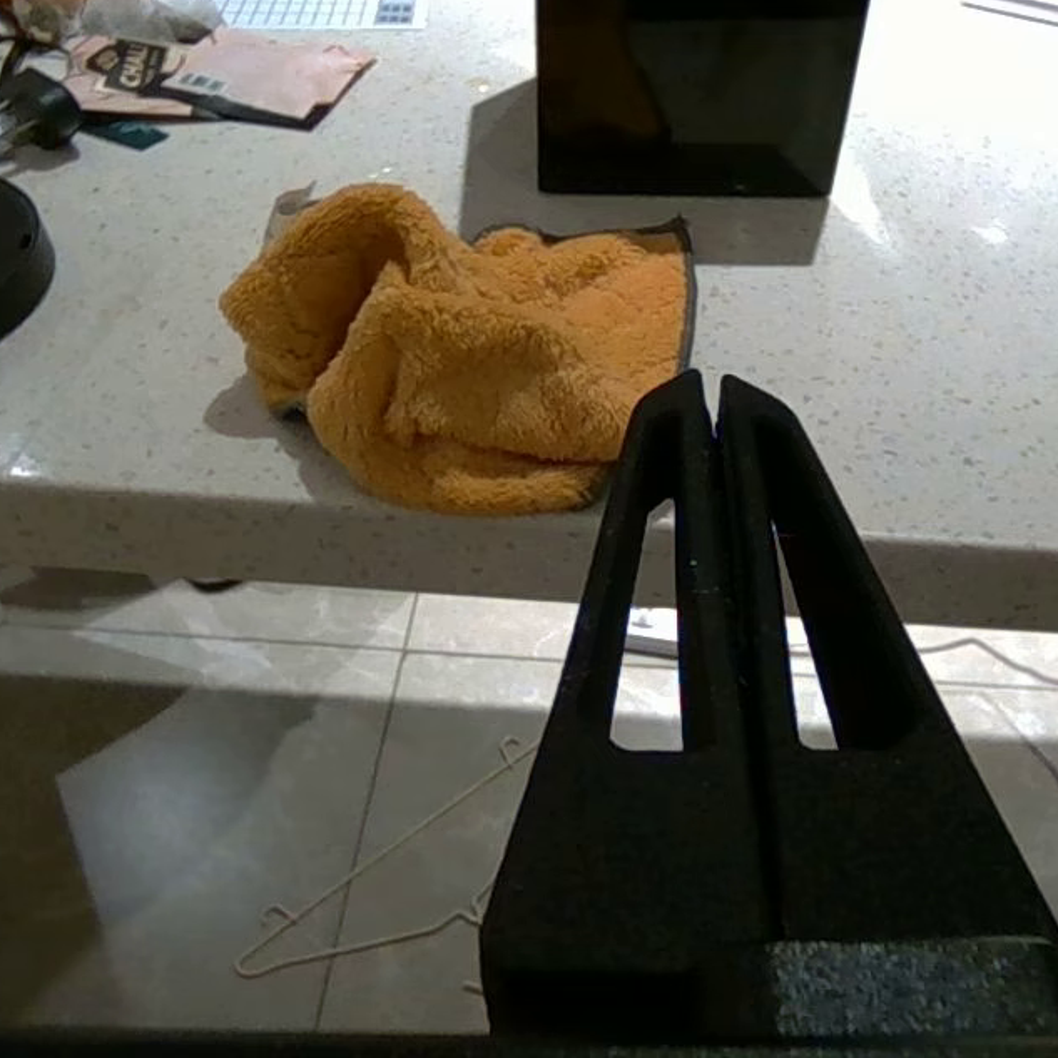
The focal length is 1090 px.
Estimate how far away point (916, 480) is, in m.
0.347
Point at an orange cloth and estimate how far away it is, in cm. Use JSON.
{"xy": [463, 358], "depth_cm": 29.9}
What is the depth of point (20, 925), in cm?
116.4
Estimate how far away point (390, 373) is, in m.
0.300
